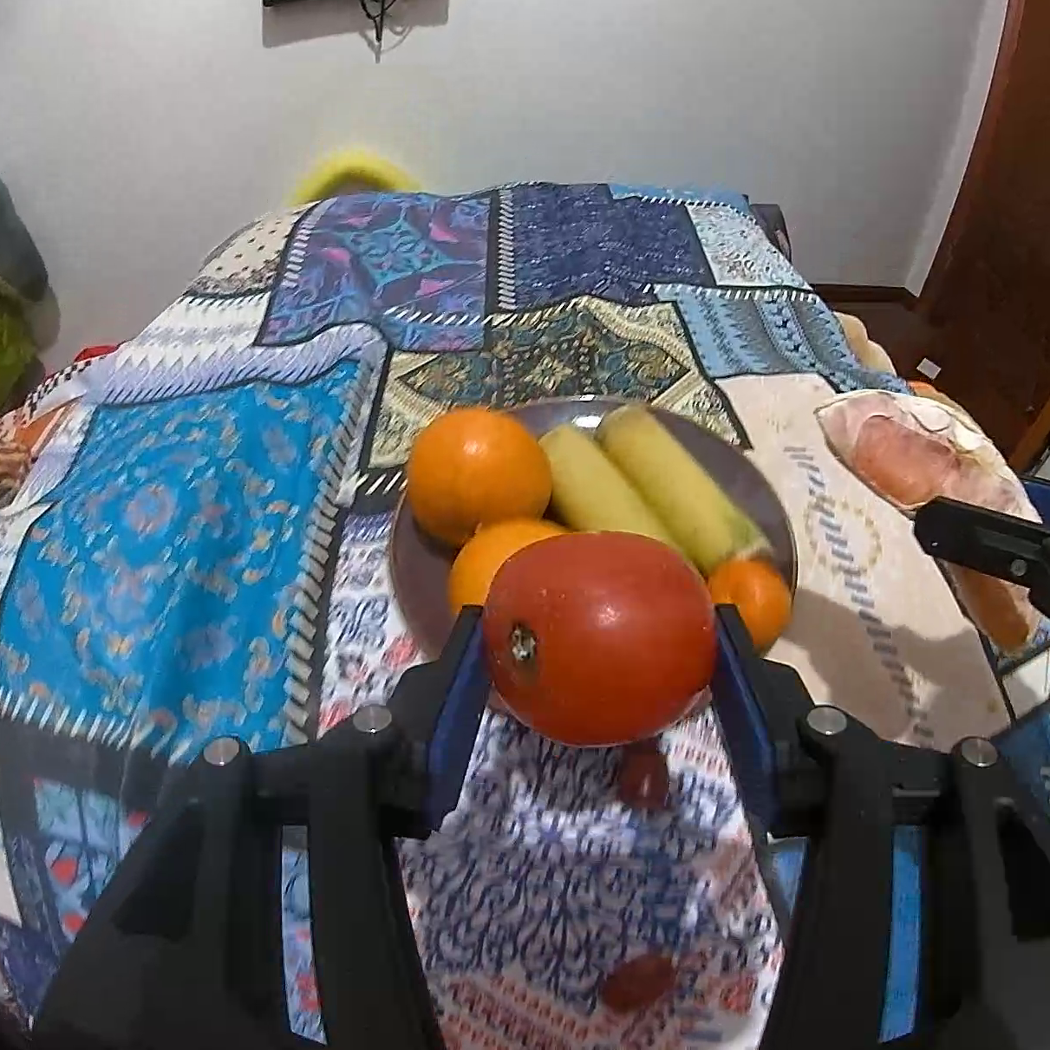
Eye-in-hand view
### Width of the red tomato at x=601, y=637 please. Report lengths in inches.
It measures about 1.9 inches.

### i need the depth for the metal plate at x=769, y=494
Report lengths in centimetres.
Maybe 27.2 centimetres.

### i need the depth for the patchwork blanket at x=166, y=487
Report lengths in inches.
It's about 8.6 inches away.

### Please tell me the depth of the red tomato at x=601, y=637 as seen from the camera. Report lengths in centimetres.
Around 9.5 centimetres.

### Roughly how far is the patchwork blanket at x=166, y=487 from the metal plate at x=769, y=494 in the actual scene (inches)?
It's about 13.0 inches.

